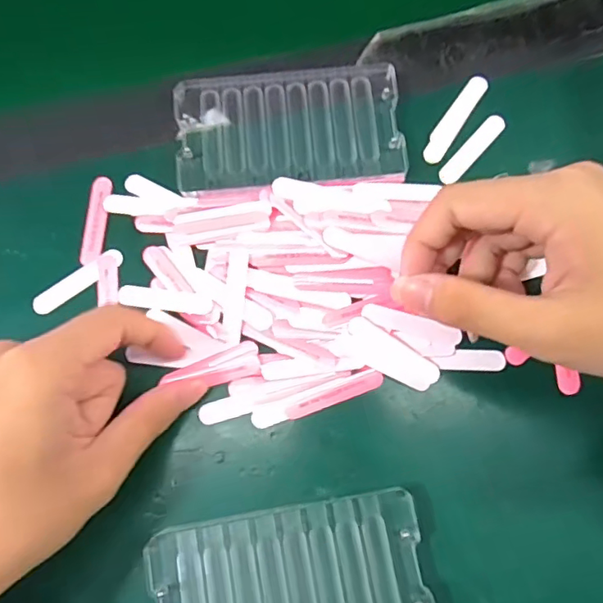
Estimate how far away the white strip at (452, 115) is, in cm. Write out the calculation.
Opposite edges: (482, 76), (426, 162)
Actual size ≈ 5.8 cm
Size in the image = √((482 − 426)² + (162 − 76)²) = 103 px
Focal length ≈ 540 px
Distance = focal length × actual size ÷ size in the image = 540 × 5.8 ÷ 103 = 30.4 cm
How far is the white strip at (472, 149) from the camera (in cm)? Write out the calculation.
Opposite edges: (502, 117), (442, 182)
Actual size ≈ 4.9 cm
Size in the image = √((502 − 442)² + (182 − 117)²) = 88 px
Distance = focal length × actual size ÷ size in the image = 540 × 4.9 ÷ 88 = 30.1 cm
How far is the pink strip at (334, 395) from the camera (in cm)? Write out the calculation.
Opposite edges: (286, 415), (382, 375)
Actual size ≈ 5.1 cm
Size in the image = √((382 − 286)² + (415 − 375)²) = 104 px
Distance = focal length × actual size ÷ size in the image = 540 × 5.1 ÷ 104 = 26.5 cm
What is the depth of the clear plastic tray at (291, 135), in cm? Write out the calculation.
Opposite edges: (176, 153), (404, 137)
Actual size ≈ 12.6 cm
Size in the image = √((404 − 176)² + (153 − 137)²) = 229 px
Distance = focal length × actual size ÷ size in the image = 540 × 12.6 ÷ 229 = 29.7 cm
